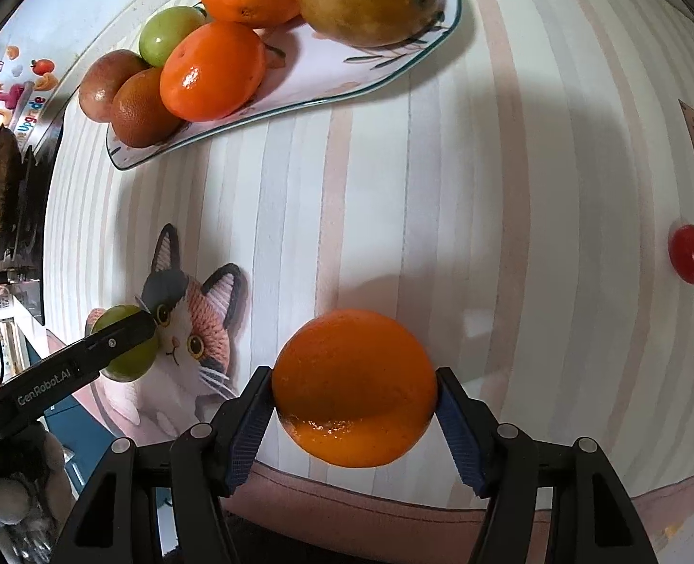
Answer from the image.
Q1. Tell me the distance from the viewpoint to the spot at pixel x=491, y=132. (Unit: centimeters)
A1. 11.3 centimeters.

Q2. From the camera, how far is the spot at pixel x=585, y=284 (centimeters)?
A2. 10.3 centimeters.

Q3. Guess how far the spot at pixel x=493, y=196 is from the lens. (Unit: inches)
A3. 4.5 inches.

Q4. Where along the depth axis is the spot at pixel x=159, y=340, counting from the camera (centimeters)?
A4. 18.2 centimeters.

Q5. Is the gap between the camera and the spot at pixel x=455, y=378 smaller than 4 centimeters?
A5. Nope.

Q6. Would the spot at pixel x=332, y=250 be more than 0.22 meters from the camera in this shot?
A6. Nope.

